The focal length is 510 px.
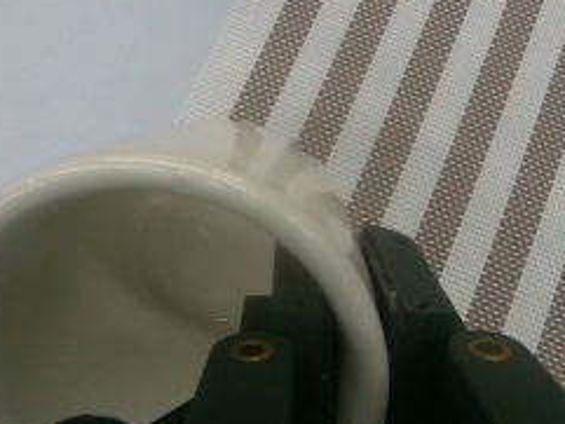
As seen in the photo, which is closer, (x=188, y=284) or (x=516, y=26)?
(x=188, y=284)

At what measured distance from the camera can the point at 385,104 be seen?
0.164 m

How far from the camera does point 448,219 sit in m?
0.156

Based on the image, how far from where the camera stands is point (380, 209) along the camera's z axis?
0.157 metres

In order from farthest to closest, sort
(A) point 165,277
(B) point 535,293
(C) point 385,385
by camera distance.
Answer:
1. (B) point 535,293
2. (A) point 165,277
3. (C) point 385,385

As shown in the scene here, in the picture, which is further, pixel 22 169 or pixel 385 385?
pixel 22 169

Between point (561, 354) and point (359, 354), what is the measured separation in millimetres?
106

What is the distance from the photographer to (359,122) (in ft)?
0.534

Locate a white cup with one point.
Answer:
(87, 303)

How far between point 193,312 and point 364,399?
0.072 metres

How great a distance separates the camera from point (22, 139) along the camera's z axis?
16.0cm

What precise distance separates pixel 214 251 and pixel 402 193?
62 millimetres

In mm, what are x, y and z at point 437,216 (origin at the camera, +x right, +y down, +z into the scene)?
(48, 2, 156)

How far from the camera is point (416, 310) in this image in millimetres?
73

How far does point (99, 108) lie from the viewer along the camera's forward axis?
0.163 m

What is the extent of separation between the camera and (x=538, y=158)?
161 millimetres

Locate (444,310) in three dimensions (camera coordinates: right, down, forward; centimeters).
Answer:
(2.4, 1.4, 7.4)
